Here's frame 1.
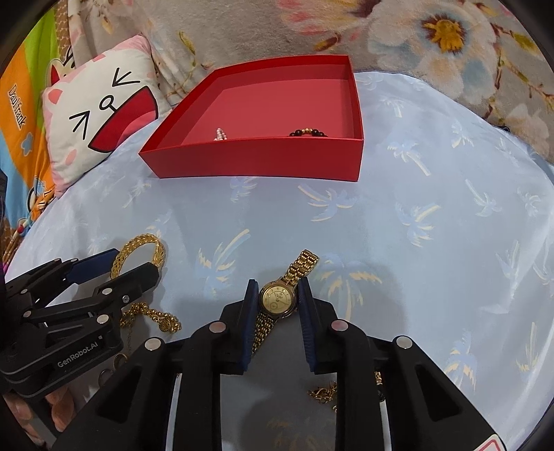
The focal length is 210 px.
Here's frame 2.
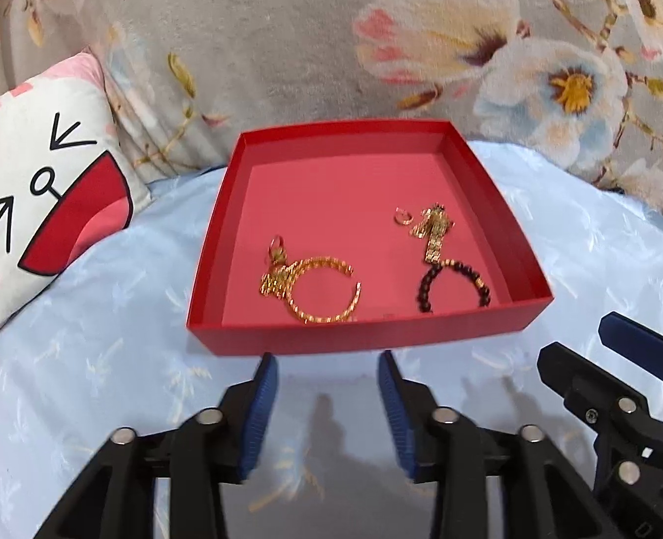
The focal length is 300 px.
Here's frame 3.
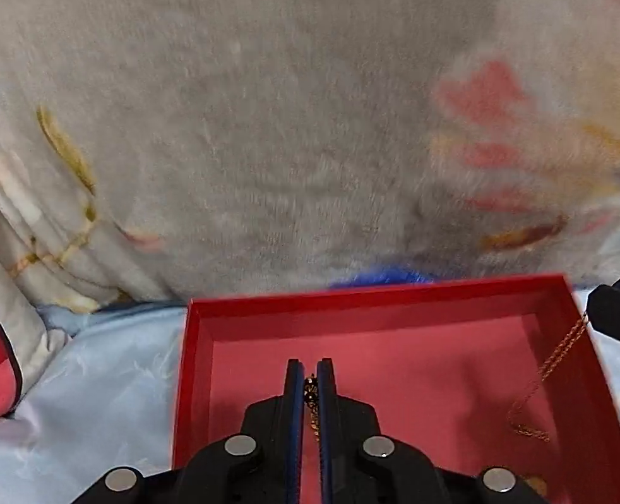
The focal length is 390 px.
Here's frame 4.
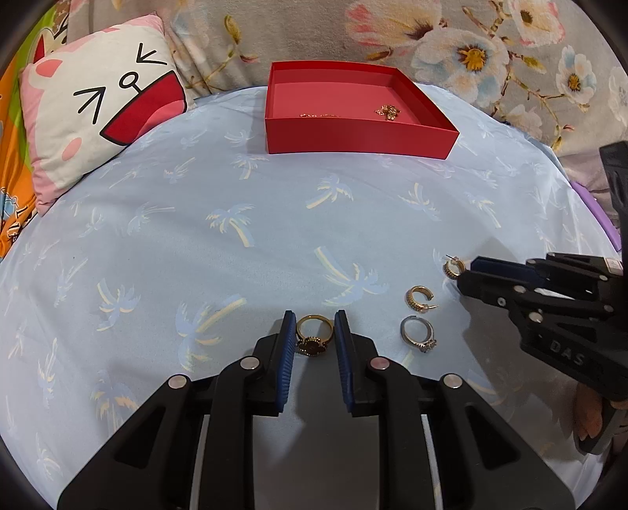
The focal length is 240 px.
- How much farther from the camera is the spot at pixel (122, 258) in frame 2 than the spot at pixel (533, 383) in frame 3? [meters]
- 0.055 m
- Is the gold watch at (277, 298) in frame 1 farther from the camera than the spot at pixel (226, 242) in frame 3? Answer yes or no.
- no
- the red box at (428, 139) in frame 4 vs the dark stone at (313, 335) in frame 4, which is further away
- the red box
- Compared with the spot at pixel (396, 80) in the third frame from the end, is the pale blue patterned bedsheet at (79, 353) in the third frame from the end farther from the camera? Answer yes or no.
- no
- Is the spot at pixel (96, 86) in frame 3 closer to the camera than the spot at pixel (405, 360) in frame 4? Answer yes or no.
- no
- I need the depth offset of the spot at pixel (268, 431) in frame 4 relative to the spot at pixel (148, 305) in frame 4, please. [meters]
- approximately -0.037 m
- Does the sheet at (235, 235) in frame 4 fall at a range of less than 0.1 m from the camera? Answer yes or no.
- no
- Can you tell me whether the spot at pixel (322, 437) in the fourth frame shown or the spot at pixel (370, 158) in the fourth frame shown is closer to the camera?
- the spot at pixel (322, 437) in the fourth frame shown
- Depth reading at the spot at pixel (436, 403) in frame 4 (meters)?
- approximately 0.062 m
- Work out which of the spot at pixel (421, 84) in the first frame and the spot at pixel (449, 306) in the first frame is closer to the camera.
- the spot at pixel (449, 306) in the first frame
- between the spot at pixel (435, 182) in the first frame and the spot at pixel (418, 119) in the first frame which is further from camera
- the spot at pixel (418, 119) in the first frame
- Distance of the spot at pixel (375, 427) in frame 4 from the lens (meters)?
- approximately 0.093 m
